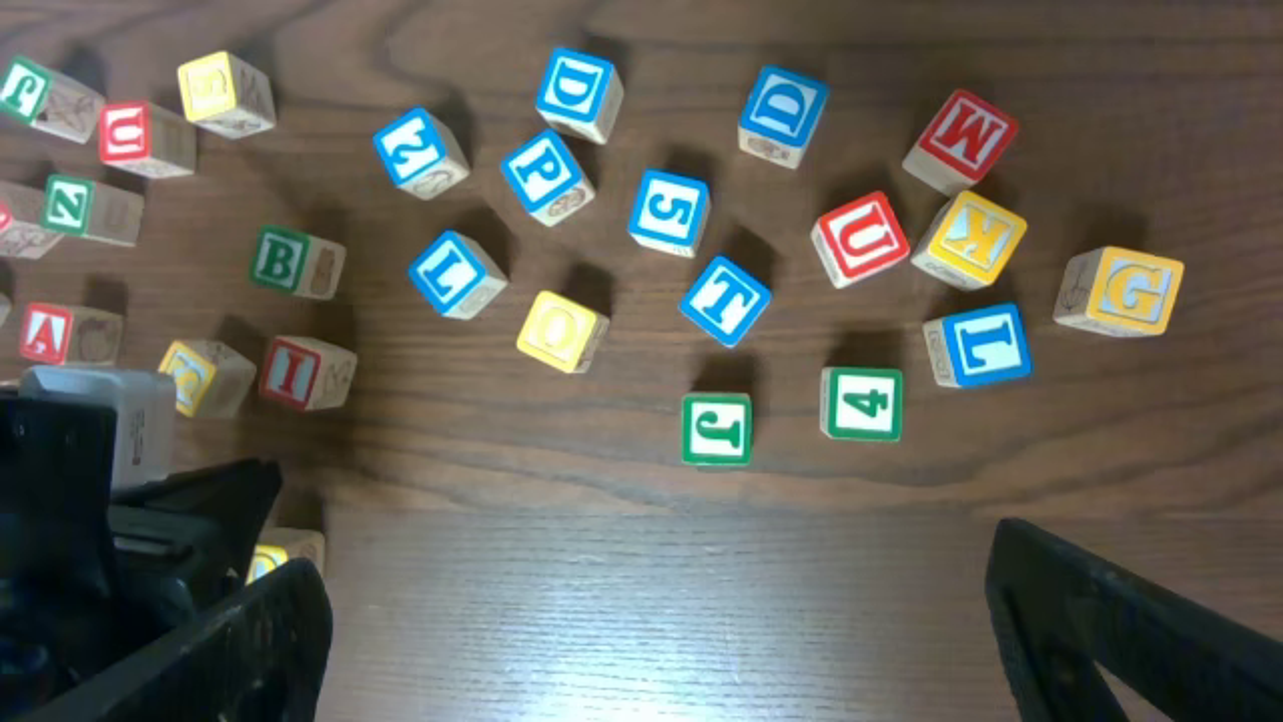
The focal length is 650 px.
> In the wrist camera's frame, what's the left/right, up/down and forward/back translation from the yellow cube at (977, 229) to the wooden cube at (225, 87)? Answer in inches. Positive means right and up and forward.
(-13.8, 3.3, 2.2)
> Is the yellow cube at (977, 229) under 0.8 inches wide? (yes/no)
no
